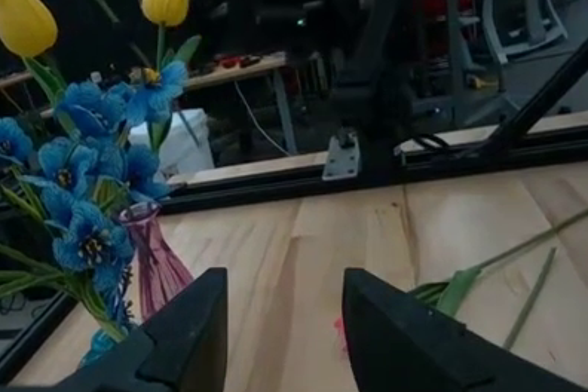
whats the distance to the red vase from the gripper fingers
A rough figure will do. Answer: 33 centimetres
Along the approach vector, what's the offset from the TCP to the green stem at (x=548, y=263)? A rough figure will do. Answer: 30 centimetres
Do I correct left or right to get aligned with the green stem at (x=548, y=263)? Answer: right
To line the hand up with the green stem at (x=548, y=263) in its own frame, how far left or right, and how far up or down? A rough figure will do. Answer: 26 centimetres right, 14 centimetres down
